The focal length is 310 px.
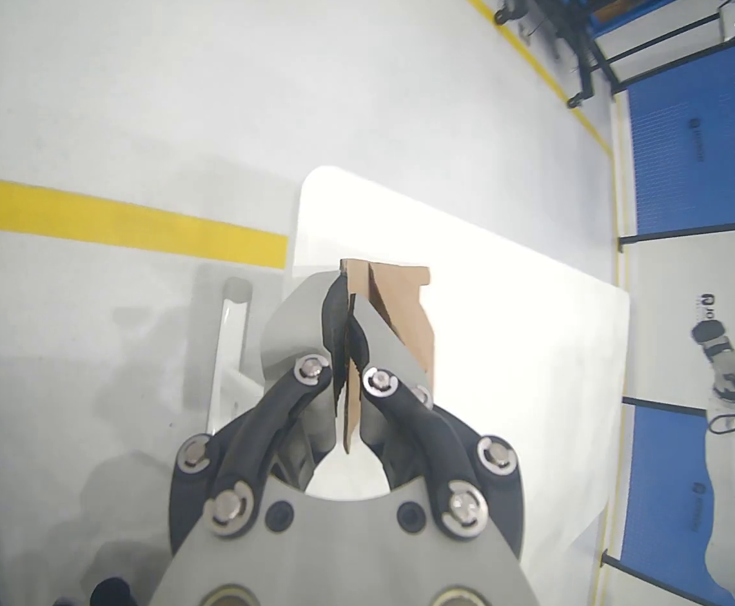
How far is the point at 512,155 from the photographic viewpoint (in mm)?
1708

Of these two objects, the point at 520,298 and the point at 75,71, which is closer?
the point at 520,298

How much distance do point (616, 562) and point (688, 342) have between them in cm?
206.6

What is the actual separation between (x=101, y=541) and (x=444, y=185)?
1.567 metres

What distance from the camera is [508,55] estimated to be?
1708 millimetres

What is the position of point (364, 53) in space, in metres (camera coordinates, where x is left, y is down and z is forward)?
(0.008, -0.897, 1.066)

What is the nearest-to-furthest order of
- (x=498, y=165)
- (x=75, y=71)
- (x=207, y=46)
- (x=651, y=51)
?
(x=75, y=71), (x=207, y=46), (x=498, y=165), (x=651, y=51)

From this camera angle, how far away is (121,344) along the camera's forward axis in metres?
0.645

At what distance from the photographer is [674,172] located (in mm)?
2649

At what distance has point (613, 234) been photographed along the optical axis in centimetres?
284.6

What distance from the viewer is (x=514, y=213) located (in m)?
1.710

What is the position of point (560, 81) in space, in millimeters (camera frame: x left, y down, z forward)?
(-1402, -1602, 2175)

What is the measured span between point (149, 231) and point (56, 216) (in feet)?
0.577

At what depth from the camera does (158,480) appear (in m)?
0.674

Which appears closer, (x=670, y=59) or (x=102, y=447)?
(x=102, y=447)

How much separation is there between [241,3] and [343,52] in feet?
1.153

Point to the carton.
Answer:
[400,315]

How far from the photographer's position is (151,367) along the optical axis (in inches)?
26.75
